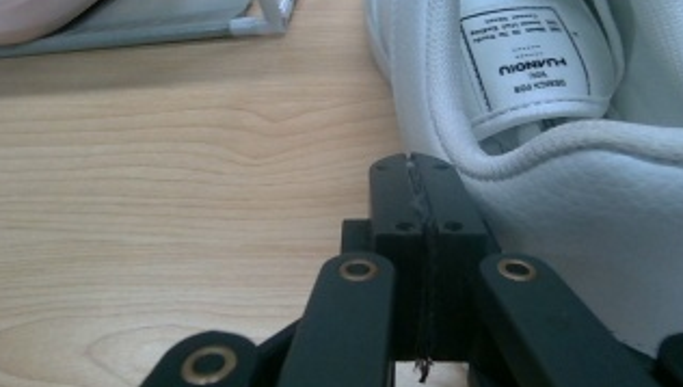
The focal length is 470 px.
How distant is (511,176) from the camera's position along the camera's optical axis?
9.0 cm

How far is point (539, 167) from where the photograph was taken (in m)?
0.085

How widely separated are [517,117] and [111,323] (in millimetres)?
173

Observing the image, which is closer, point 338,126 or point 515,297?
point 515,297

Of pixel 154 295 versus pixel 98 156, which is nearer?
pixel 154 295

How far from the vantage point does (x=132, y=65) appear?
0.307 meters

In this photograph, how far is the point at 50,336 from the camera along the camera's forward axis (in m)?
0.196

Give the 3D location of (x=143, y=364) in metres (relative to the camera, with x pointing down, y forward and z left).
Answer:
(0.062, 0.180, 0.072)

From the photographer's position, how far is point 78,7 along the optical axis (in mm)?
345

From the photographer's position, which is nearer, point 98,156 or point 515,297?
point 515,297

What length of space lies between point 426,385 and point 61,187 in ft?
0.678

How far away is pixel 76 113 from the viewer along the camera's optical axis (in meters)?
0.287

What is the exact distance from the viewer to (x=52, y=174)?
257mm

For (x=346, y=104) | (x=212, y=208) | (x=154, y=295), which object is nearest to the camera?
(x=154, y=295)

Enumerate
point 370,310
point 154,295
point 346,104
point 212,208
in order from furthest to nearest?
point 346,104
point 212,208
point 154,295
point 370,310

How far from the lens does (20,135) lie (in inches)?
11.25

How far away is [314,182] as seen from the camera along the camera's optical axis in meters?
0.215

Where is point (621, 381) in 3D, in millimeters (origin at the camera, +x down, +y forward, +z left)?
(20, 50, -30)

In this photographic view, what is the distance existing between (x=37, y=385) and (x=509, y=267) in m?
0.187

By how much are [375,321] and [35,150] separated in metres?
0.279

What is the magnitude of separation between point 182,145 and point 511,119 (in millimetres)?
168

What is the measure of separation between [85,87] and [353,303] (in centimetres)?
30.0

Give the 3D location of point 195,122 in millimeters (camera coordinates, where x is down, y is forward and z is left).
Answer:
(-39, 259, 79)
